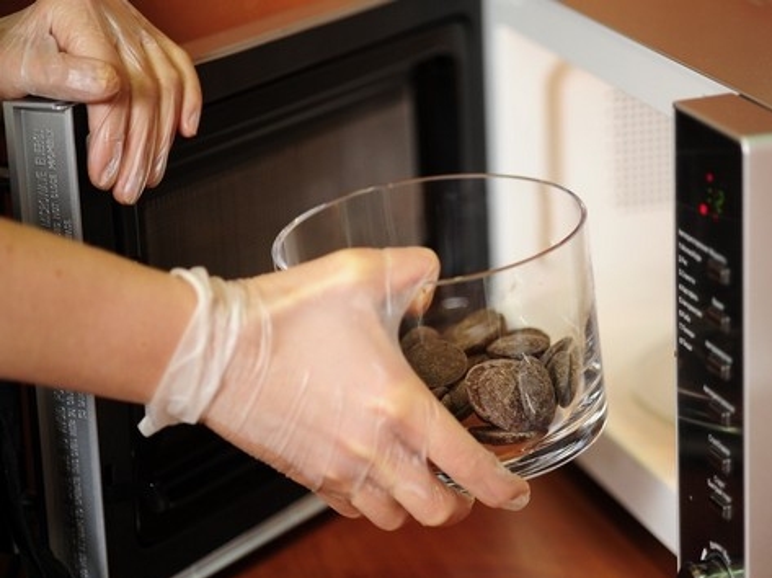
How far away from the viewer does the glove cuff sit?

Somewhere near 88.7cm.

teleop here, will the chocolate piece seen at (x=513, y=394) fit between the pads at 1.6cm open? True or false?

false

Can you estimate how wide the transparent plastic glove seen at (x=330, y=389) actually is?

Around 10.9cm across.

